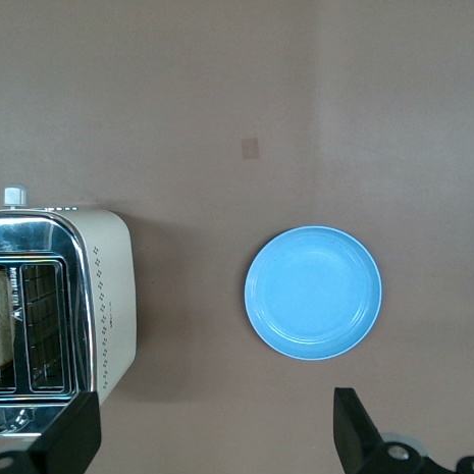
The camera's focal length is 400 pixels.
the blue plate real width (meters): 0.198
